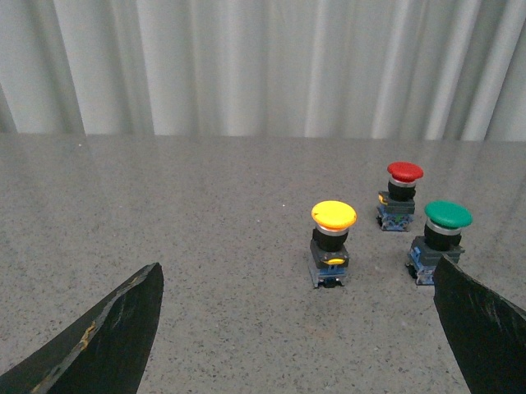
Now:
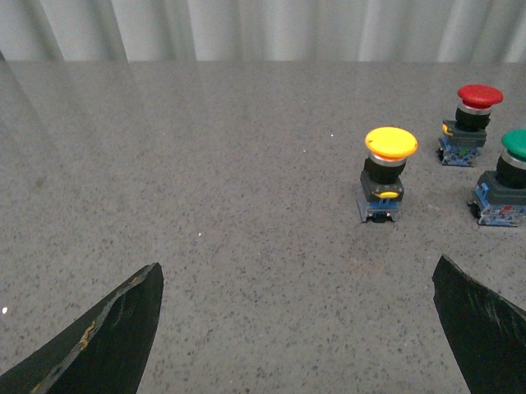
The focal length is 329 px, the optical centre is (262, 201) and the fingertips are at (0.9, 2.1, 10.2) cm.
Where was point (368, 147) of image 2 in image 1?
[314, 219]
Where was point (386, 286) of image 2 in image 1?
[340, 350]
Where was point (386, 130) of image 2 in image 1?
[329, 204]
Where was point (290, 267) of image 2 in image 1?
[248, 337]
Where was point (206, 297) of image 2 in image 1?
[163, 376]
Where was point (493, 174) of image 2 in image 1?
[422, 239]
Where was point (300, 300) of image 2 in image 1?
[258, 372]
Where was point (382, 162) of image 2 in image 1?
[327, 232]
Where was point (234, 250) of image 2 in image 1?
[192, 323]
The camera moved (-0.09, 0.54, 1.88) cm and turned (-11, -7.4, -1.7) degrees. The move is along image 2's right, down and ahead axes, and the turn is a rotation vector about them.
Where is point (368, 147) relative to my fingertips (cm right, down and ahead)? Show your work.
Match in image 1: (314, 219)
Lens distortion: small
Corrected for the turn = (314, 219) rotated by (11, 7.4, 1.7) degrees = (360, 157)
Parallax in y = 157 - 147 = 10 px
Pixels from centre = 157 - 201 = -44 px
Depth = (focal length * move down - pixels from centre * move ahead) / parallax = (329 * 0.54 - (-44) * 1.88) / 10 = (177.66 - (-82.72)) / 10 = 260.38 / 10 = 26.0 cm
Right of the camera = (x - centre x) * depth / focal length = (368 - 262) * 26.0 / 329 = 8.4 cm
Down from the camera = (y - centre y) * depth / focal length = (147 - 201) * 26.0 / 329 = -4.3 cm
From the fingertips = (right, down, depth) - fingertips = (8.4, -4.3, 26.0) - (0.9, 2.1, 10.2) = (7.5, -6.4, 15.8) cm
Would closing now pinch that exact spot? no
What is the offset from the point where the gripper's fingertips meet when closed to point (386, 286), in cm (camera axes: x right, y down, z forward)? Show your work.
Match in image 1: (340, 350)
Lens distortion: small
Corrected for the turn = (340, 350) rotated by (11, 7.4, 1.7) degrees = (376, 286)
Parallax in x = 376 - 386 = -10 px
Pixels from centre = 376 - 262 = 114 px
Depth = (focal length * move right - pixels from centre * move ahead) / parallax = (329 * (-0.09) - 114 * 1.88) / (-10) = (-29.61 - 214.32) / (-10) = -243.93 / (-10) = 24.4 cm
Right of the camera = (x - centre x) * depth / focal length = (386 - 262) * 24.4 / 329 = 9.2 cm
Down from the camera = (y - centre y) * depth / focal length = (286 - 201) * 24.4 / 329 = 6.3 cm
From the fingertips = (right, down, depth) - fingertips = (9.2, 6.3, 24.4) - (0.9, 2.1, 10.2) = (8.3, 4.2, 14.2) cm
Would closing now pinch that exact spot? no
